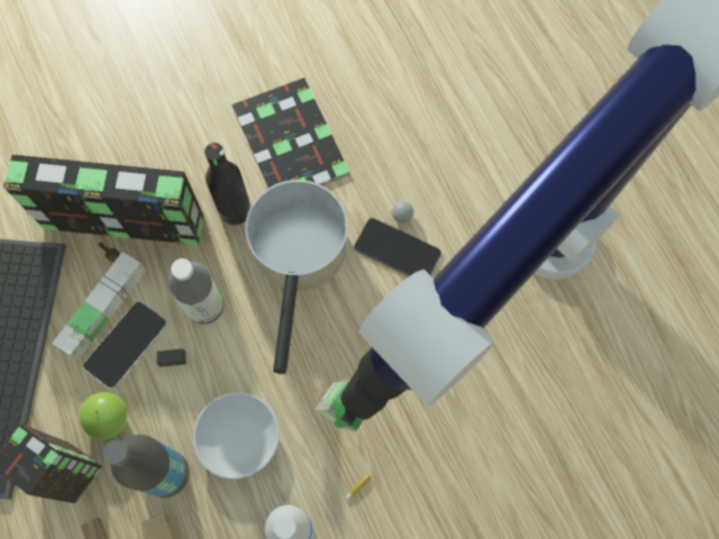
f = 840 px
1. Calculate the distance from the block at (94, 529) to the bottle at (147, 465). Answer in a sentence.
They're about 0.24 m apart.
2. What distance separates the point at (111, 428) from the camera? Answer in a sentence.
The depth is 1.33 m.
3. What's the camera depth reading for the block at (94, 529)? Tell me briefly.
1.31 m from the camera.
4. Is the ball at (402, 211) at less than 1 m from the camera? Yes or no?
no
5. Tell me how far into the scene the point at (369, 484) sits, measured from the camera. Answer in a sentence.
Its depth is about 1.35 m.
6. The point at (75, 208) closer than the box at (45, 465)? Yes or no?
no
